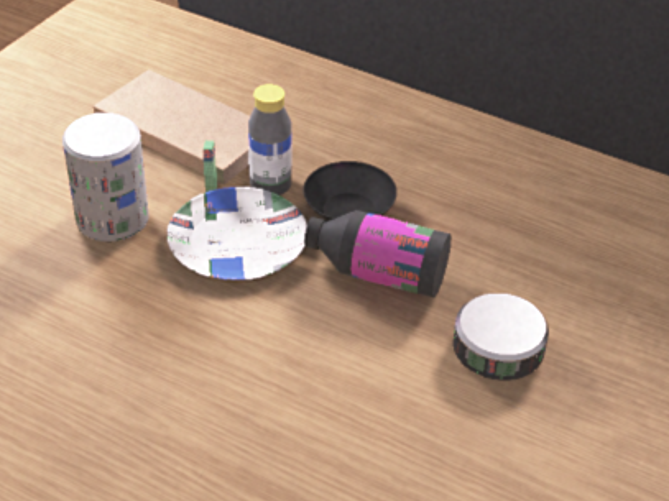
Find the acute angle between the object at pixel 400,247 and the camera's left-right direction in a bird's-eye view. 20 deg.
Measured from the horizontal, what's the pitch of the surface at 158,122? 0 deg.
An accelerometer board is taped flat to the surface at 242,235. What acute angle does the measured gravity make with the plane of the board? 90 deg.
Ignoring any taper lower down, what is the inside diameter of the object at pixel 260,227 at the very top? 136 mm.
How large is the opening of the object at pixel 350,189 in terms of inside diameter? 94 mm.
